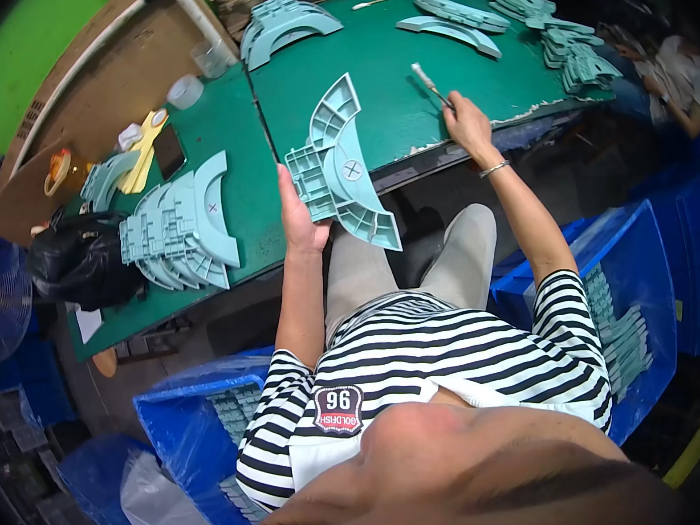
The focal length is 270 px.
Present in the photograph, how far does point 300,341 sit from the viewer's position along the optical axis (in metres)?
0.40

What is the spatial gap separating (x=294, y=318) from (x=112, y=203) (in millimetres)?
685

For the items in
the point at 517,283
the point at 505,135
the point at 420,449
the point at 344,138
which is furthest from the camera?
the point at 517,283

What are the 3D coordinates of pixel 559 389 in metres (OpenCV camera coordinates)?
(0.204, 0.122, 0.184)

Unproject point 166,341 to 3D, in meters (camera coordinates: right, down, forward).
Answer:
(-1.105, 0.478, 1.332)

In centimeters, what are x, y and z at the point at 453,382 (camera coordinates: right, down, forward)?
(10.5, 12.1, 24.3)

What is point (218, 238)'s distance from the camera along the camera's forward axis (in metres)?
0.47

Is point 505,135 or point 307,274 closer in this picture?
point 307,274

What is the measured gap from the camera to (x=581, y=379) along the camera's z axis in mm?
176

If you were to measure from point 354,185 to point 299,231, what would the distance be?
97 mm

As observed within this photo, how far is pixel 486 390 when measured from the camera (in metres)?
0.22

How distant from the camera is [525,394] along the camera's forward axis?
20.3 cm

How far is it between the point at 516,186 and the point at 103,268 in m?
0.80

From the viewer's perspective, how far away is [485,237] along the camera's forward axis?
64.2cm

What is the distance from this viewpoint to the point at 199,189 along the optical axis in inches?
18.36

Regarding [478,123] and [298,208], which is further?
[478,123]

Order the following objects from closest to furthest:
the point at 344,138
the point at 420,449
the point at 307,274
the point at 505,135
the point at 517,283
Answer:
the point at 420,449 < the point at 344,138 < the point at 307,274 < the point at 505,135 < the point at 517,283

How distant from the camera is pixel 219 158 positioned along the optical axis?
0.50 meters

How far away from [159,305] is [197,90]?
1.840 feet

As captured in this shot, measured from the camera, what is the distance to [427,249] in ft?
3.87

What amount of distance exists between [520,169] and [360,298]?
3.662 ft

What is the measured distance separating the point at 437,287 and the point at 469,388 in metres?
0.42

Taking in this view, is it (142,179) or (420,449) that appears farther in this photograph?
(142,179)
